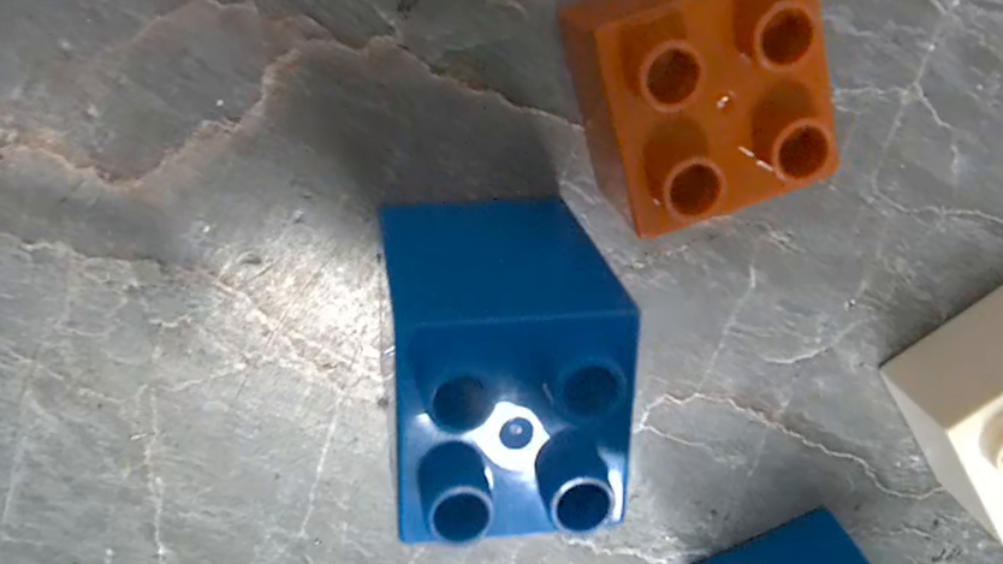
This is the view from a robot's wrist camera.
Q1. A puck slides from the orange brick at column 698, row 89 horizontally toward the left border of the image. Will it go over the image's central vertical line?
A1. yes

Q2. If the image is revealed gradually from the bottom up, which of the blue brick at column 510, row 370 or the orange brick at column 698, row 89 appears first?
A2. the blue brick

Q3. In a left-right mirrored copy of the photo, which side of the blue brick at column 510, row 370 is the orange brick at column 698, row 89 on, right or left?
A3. left

